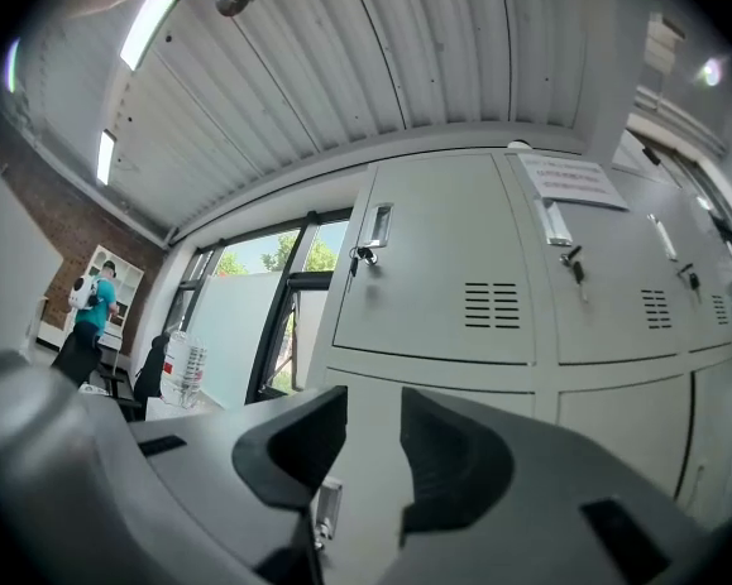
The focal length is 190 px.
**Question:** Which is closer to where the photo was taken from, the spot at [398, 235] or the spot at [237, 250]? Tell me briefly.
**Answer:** Looks like the spot at [398, 235].

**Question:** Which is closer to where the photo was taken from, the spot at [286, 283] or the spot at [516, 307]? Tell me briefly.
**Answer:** Looks like the spot at [516, 307].

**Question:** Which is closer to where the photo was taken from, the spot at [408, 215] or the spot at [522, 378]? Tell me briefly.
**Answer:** Looks like the spot at [522, 378].

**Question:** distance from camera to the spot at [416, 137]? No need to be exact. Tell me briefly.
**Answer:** Maybe 101 cm.

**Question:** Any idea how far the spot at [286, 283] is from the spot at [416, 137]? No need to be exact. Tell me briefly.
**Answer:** My estimate is 136 cm.

